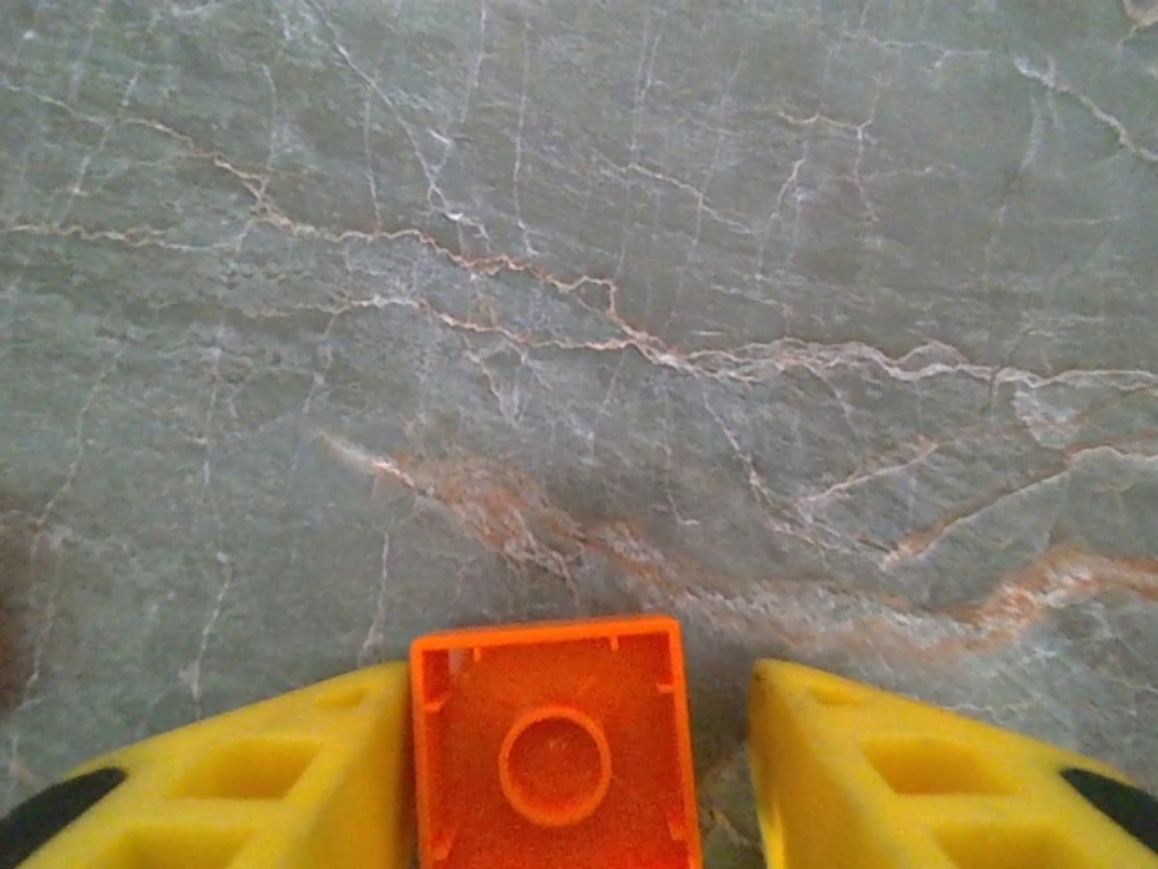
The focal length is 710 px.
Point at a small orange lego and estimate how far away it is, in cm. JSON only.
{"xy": [552, 741], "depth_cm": 8.5}
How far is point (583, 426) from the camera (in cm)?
10.1
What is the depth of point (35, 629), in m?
0.096
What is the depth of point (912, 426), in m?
0.101
